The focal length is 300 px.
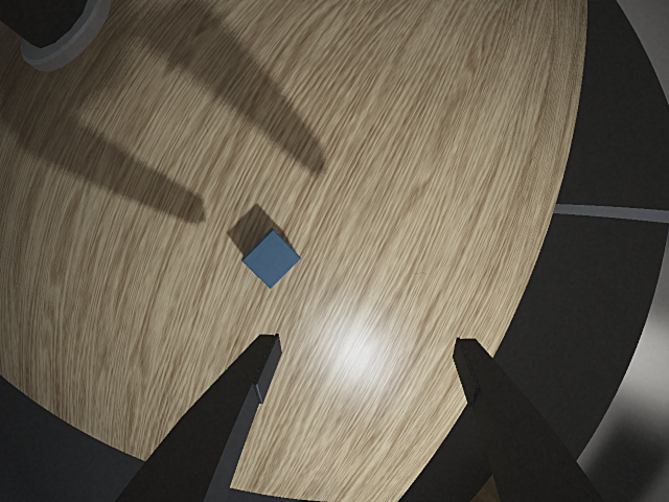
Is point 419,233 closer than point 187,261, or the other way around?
point 187,261

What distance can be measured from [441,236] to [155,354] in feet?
0.82

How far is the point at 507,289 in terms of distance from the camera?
27.0 cm

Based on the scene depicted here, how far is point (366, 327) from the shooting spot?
0.23 meters

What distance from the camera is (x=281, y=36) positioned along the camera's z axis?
18.4cm

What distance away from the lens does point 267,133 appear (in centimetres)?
19.4

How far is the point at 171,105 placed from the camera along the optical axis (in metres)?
0.17

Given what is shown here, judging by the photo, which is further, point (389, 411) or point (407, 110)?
point (389, 411)

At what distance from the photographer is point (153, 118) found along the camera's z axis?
171mm

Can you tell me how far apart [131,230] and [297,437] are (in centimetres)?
21.8

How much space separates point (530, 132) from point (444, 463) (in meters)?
1.94

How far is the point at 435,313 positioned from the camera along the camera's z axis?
24.9 centimetres

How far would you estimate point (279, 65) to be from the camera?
0.19 meters

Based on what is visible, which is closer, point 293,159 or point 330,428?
point 293,159

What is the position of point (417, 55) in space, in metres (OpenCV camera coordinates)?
(0.068, -0.169, 0.212)

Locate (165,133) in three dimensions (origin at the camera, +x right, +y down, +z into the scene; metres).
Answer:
(-0.120, -0.081, 0.176)

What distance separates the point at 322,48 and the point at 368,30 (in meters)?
0.04
